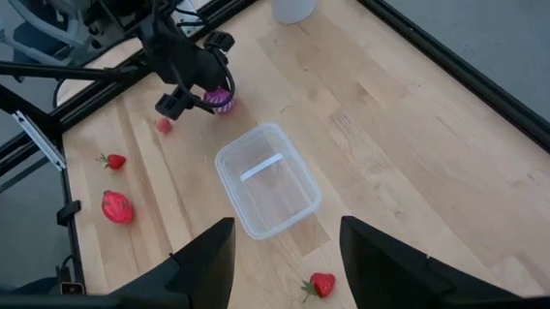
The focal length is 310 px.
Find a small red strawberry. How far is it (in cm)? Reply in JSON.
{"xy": [319, 287], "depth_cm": 41.1}
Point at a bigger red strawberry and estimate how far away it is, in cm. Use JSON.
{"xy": [116, 206], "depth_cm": 56.6}
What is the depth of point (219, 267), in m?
0.08
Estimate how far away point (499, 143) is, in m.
0.43
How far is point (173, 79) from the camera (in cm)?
44.7
